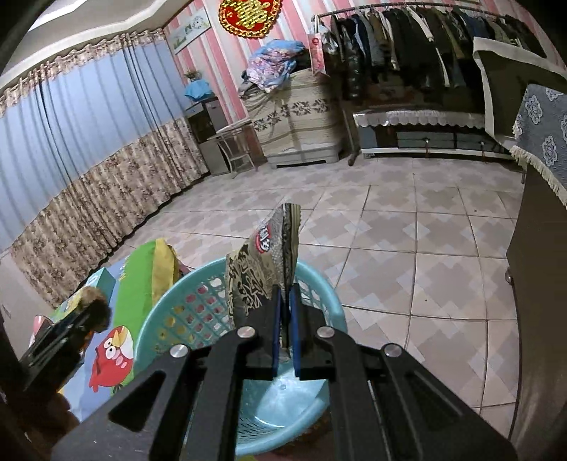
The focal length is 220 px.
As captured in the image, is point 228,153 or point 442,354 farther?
point 228,153

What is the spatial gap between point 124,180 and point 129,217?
0.448m

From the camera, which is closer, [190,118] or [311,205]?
[311,205]

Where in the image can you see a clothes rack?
(418,53)

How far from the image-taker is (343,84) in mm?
1543

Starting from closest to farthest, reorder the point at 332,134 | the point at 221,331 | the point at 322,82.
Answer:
1. the point at 221,331
2. the point at 322,82
3. the point at 332,134

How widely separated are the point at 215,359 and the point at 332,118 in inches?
76.82

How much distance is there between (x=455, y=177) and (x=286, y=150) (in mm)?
1465

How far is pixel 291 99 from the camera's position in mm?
1589

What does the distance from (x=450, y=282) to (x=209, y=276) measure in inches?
31.47

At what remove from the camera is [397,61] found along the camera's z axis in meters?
0.989

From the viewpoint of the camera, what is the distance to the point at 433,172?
4.032 ft

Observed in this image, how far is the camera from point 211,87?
2.280 metres

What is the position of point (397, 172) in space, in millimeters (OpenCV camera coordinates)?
(810, -435, 1378)

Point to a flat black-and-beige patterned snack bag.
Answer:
[260, 270]

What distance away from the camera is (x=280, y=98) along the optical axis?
5.289 feet

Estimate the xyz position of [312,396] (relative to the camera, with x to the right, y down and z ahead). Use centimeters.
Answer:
(4.5, 25.8, 27.2)

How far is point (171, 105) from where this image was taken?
7.444ft

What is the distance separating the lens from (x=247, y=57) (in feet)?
6.060
